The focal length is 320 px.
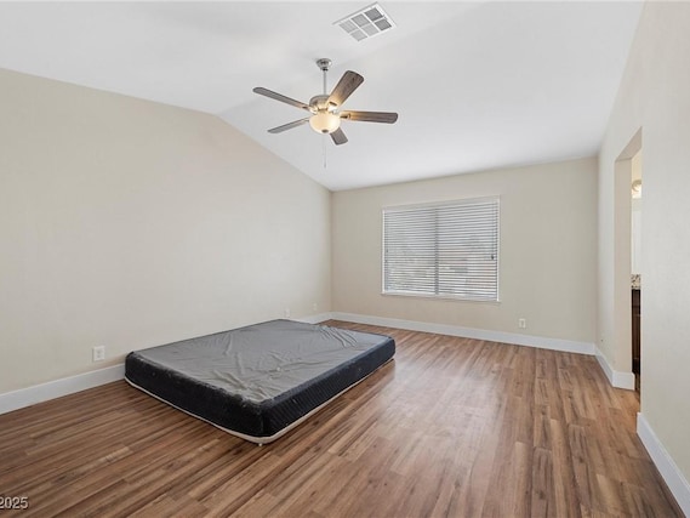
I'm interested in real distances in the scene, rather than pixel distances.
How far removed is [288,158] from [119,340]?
131 inches

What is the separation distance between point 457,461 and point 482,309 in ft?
10.3

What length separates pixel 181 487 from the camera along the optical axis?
1751 mm

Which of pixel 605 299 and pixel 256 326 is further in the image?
pixel 256 326

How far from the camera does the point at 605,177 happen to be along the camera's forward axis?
11.2ft

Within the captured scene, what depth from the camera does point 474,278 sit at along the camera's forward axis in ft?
15.9

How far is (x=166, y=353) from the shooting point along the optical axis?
3.26m

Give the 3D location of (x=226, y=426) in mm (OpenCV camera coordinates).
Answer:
(-852, 1200, 2290)

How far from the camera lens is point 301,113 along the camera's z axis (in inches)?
146

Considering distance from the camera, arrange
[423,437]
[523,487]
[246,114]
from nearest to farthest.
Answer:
[523,487], [423,437], [246,114]

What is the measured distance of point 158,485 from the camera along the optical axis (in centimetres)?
176

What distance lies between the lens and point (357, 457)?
78.3 inches

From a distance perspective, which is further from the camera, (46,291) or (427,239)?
(427,239)

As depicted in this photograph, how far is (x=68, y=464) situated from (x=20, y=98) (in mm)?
2867

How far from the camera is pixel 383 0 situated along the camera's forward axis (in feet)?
7.16

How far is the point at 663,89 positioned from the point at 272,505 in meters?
3.14

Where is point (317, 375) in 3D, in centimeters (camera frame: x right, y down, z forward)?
(-23, 97, 265)

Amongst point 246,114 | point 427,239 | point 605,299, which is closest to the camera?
point 605,299

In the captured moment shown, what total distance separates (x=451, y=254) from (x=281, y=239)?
8.97 feet

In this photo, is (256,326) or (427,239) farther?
(427,239)

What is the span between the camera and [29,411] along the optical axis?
8.56 ft

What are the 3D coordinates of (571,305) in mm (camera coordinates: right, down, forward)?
(2945, 597, 4096)

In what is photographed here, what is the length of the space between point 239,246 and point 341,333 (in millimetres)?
1868
